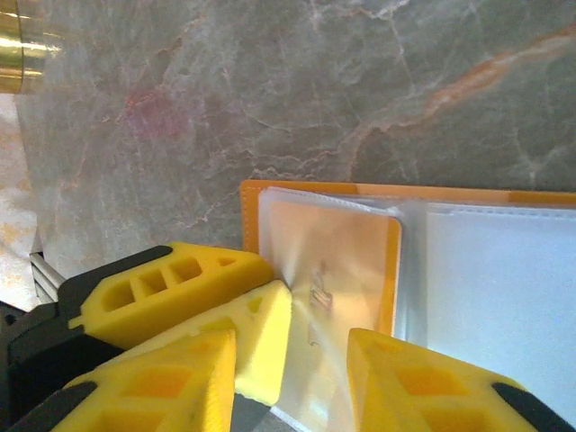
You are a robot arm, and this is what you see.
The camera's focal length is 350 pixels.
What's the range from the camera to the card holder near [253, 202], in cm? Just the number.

15.2

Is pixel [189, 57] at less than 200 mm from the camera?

yes

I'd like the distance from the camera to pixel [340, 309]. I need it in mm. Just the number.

118

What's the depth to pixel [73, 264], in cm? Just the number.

38.0

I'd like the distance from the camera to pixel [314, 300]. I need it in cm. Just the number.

12.5

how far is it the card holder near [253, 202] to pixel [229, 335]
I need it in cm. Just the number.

7.5

